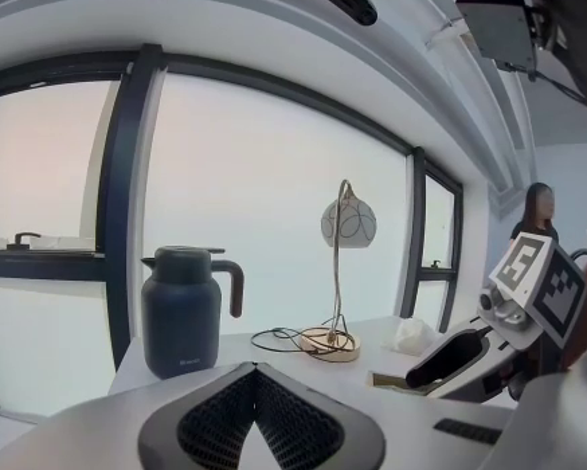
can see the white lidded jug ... No
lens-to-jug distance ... 23.9 cm
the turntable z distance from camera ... No turntable in view
